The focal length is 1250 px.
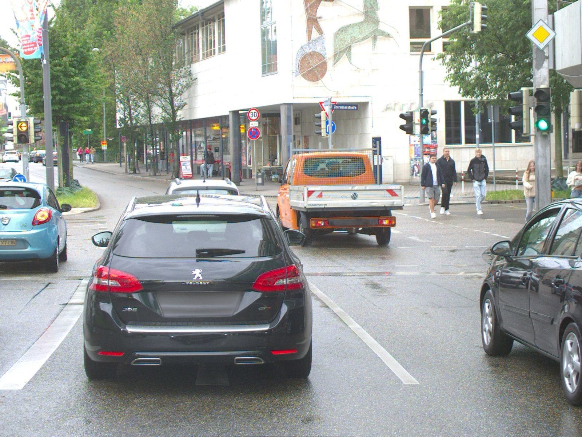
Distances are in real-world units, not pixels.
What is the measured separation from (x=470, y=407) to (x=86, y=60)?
41019 millimetres

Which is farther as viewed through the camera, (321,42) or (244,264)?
(321,42)

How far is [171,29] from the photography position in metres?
79.2

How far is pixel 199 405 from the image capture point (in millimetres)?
8878

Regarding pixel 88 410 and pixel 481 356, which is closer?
pixel 88 410

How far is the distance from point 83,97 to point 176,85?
30.5 meters

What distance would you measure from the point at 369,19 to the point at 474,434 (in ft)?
160

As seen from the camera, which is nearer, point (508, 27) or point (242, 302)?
point (242, 302)

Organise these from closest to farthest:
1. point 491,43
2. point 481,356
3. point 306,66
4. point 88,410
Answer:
point 88,410, point 481,356, point 491,43, point 306,66

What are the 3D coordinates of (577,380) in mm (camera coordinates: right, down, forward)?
(1995, 1122, 8735)

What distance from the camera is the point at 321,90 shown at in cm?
5503

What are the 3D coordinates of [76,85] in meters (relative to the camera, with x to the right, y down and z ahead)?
(-8.14, -5.01, 47.07)

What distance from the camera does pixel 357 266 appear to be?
20.9 meters

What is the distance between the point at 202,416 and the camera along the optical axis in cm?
844

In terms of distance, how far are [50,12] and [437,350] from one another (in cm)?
3516

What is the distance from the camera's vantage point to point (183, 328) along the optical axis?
29.1 feet

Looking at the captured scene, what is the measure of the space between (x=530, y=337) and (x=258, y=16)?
169 ft

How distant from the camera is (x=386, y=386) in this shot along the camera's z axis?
9.68m

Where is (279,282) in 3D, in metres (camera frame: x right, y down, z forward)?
(-0.08, 0.45, 8.98)

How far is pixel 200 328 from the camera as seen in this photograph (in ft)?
29.1

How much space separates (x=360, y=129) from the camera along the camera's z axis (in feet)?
192

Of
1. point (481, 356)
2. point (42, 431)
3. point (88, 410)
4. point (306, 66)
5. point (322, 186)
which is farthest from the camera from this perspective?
point (306, 66)

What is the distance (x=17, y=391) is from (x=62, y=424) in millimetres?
1376
